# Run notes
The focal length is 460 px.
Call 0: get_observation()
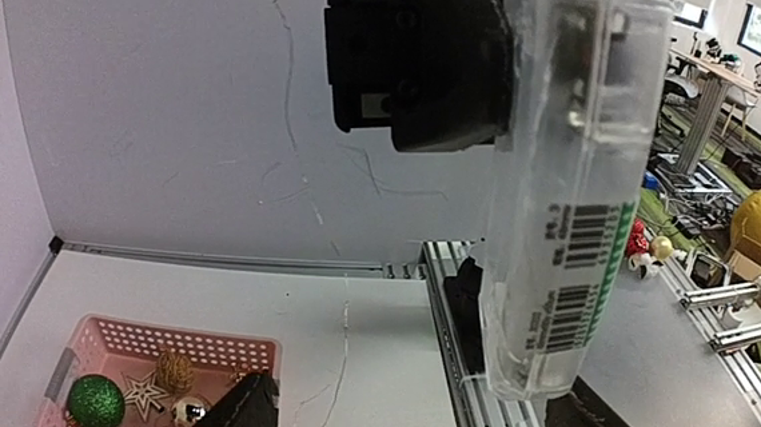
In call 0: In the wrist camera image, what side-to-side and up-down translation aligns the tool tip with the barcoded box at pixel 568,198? 0.8 in right, 2.3 in up
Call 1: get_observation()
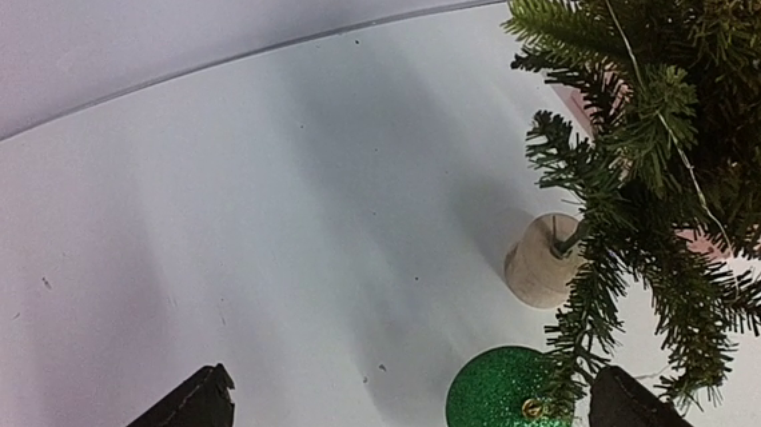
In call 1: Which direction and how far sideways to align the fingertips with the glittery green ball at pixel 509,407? 1.9 in right
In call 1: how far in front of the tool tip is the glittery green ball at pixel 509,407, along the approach 2.8 in
